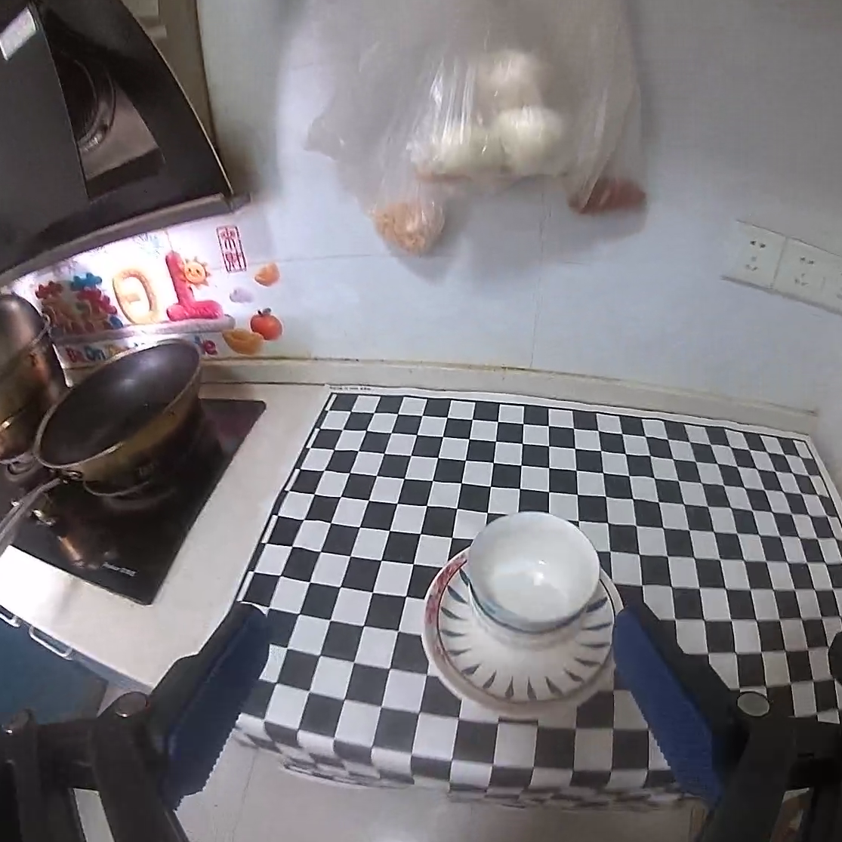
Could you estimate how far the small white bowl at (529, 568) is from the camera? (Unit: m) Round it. 0.40 m
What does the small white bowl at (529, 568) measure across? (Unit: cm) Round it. 12 cm
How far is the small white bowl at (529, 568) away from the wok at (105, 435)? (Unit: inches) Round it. 26 in
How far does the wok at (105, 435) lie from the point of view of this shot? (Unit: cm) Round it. 60 cm
